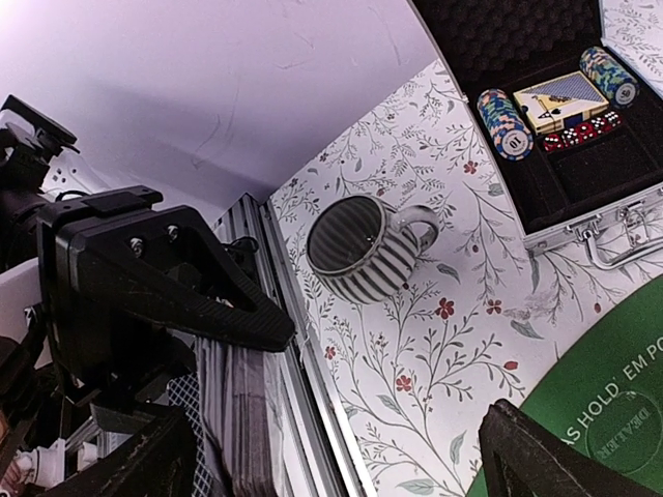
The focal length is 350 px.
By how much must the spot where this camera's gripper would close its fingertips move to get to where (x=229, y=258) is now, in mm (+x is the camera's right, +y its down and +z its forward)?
(-43, -47, 45)

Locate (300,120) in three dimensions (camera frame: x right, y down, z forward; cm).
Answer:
(-5.5, -21.5, 57.8)

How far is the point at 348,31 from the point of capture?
1.636 feet

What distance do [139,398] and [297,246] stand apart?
0.347 metres

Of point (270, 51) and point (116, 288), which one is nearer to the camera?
point (116, 288)

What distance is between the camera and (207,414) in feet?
0.259

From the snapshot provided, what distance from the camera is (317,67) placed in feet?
1.727

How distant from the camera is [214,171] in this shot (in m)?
0.595

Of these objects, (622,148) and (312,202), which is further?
(312,202)

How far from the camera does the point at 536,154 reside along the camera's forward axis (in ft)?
0.982

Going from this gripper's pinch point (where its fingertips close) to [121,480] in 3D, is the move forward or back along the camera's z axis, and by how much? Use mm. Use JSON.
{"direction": "back", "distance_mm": 37}

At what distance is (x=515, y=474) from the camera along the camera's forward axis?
0.248ft

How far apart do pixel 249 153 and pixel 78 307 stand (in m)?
0.519

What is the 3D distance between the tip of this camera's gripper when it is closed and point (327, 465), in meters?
0.256

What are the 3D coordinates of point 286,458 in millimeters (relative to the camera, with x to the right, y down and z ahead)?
(-48, 218, 317)

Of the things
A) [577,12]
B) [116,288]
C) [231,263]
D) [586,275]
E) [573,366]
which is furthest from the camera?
[577,12]

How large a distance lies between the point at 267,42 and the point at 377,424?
0.527 meters

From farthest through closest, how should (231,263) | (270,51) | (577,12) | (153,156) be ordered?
(153,156)
(270,51)
(577,12)
(231,263)

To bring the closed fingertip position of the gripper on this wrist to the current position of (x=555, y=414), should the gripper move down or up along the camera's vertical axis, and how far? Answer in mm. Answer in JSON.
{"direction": "down", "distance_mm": 71}

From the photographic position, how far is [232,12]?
0.428 meters

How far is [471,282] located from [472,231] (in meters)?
0.054

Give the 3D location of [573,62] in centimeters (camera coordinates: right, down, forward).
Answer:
(27.1, -20.7, 29.7)

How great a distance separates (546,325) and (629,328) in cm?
7.0

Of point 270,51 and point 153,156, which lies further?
point 153,156

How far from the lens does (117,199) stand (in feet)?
0.416

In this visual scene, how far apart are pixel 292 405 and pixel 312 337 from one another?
0.079m

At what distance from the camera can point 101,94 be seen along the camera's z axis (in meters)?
0.442
